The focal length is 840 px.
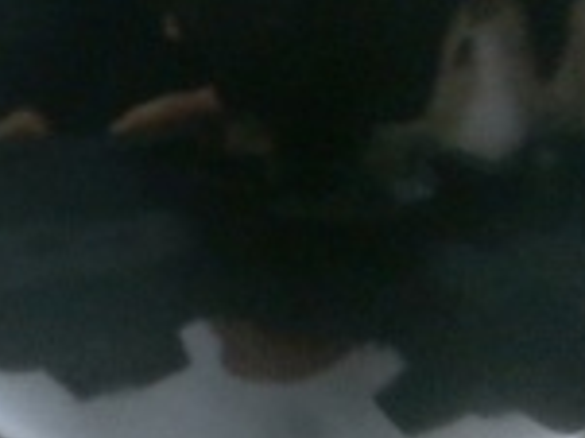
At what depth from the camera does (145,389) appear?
0.197 ft

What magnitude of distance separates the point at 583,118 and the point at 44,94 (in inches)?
1.25

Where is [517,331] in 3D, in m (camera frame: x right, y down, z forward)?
(0.014, 0.007, 0.061)

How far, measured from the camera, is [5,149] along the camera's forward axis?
5.1 cm

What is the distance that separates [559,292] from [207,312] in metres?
0.023

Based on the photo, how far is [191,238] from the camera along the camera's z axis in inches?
2.09

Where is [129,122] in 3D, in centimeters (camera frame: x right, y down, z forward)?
(-1.0, -0.6, 5.0)

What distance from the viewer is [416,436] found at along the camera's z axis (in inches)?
2.56

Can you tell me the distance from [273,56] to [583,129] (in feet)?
0.063

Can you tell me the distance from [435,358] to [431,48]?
2.2 centimetres

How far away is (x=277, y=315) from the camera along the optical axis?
0.057 metres

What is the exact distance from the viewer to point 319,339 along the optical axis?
0.190 ft

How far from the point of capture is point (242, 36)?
0.047m

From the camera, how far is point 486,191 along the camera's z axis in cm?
5.4

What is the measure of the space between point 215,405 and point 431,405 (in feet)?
0.050

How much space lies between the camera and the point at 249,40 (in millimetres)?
47

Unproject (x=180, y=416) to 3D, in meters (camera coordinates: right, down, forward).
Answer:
(-0.008, 0.014, 0.062)
